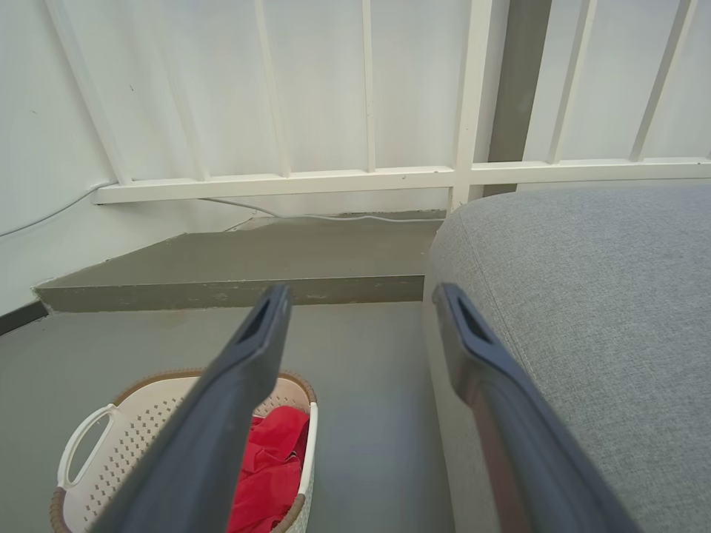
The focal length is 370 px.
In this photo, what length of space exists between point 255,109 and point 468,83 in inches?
22.39

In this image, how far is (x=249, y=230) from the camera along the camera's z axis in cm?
103.6

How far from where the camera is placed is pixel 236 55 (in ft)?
2.968

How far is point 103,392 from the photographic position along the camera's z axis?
2.174 feet

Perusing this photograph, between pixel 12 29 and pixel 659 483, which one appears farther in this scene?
pixel 12 29

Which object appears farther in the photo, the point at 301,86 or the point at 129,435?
the point at 301,86

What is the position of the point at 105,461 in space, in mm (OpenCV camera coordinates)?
(-322, 252, 448)

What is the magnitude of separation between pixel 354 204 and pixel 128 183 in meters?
0.593

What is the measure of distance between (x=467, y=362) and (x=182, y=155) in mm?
1044

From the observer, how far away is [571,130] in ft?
2.755

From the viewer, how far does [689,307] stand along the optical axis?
0.270 metres

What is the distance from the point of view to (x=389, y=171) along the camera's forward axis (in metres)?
0.823

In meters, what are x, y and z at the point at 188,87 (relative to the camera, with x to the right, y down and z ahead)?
(-0.422, -0.452, 0.891)

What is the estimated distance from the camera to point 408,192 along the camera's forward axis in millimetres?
1077

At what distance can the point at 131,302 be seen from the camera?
847 millimetres

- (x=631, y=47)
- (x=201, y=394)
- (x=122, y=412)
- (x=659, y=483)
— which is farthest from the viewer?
(x=631, y=47)

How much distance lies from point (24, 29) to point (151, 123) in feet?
0.930

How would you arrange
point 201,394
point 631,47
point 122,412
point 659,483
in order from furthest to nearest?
1. point 631,47
2. point 122,412
3. point 659,483
4. point 201,394

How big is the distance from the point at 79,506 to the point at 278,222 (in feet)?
2.582

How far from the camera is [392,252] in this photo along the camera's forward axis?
0.887 meters

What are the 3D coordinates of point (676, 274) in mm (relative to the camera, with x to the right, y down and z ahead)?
(270, 7, 301)

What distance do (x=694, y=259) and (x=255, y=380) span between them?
0.397 meters

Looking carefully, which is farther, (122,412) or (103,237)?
(103,237)
